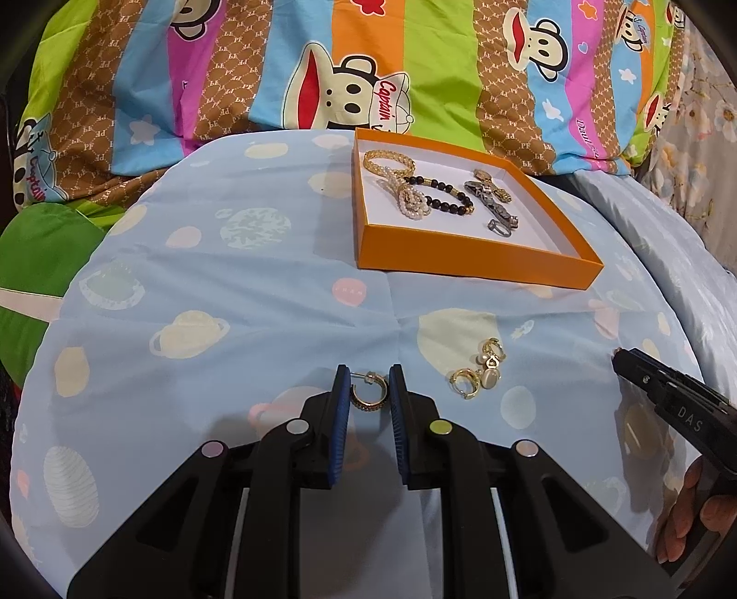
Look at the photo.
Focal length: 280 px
From this vantage point, how far off is the spot at [570, 166]? -> ~40.6 cm
the spot at [163, 316] vs the box seen at [465, 263], which is further away -> The box seen at [465, 263]
Tell me the distance between the camera and the spot at [253, 323]. -> ~13.9 cm
So how far away from us is the spot at [267, 371] in this picture? -> ~12.4 cm
What's the additional depth of the spot at [408, 219] compared with the spot at [353, 433]? -> ~10.7 cm
